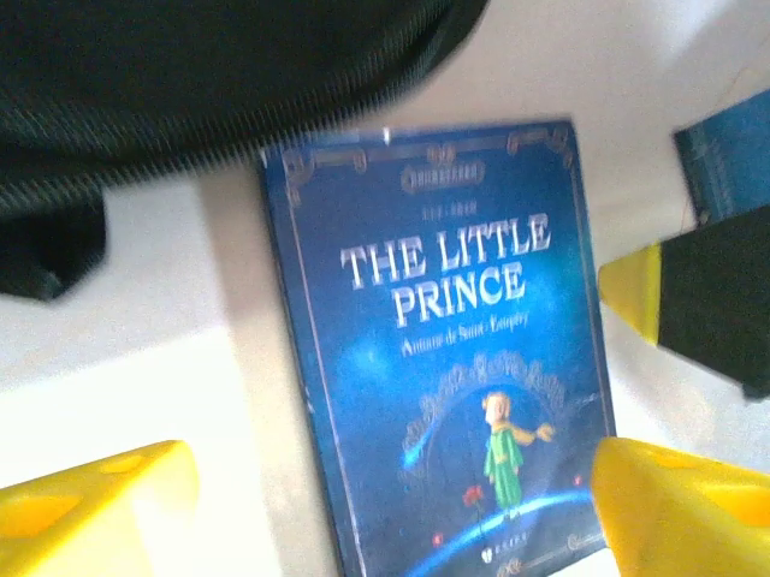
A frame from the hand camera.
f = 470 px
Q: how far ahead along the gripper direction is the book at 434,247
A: 0.115 meters.
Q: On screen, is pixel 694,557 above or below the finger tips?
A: Below.
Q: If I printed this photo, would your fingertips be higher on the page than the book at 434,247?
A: No.
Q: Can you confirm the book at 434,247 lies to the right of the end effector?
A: Yes.
